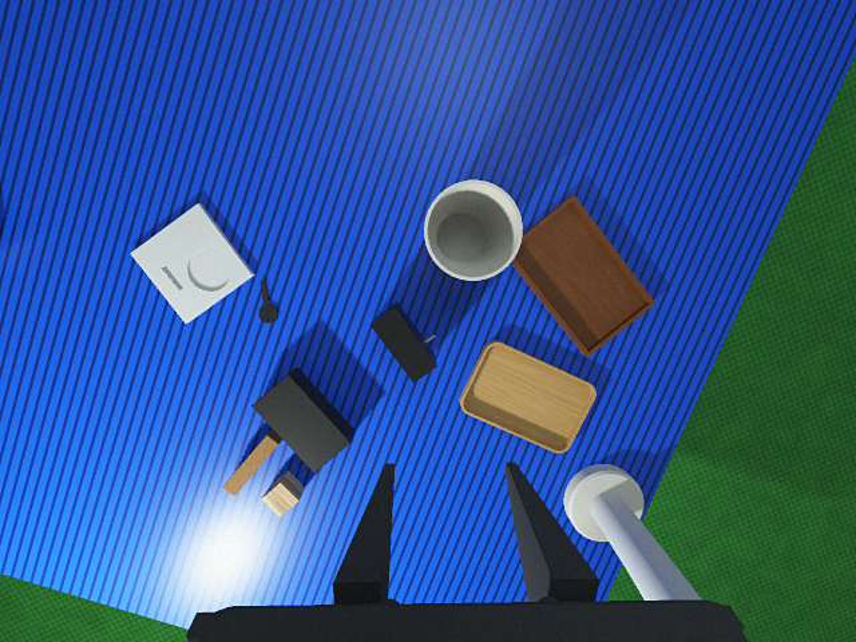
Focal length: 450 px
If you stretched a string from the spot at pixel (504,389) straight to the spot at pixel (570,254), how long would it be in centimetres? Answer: 17.0 centimetres.
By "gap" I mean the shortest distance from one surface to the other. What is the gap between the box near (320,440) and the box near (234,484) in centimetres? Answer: 0.7 centimetres.
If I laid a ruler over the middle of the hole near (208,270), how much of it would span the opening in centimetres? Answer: 4.6 centimetres.
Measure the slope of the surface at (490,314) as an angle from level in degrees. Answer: 0 degrees.
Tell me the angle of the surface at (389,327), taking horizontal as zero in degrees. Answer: 0 degrees.
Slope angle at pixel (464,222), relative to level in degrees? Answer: 1 degree.
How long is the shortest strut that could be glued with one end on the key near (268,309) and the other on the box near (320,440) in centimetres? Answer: 5.7 centimetres.
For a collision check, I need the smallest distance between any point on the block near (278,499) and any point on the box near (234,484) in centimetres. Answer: 2.5 centimetres.
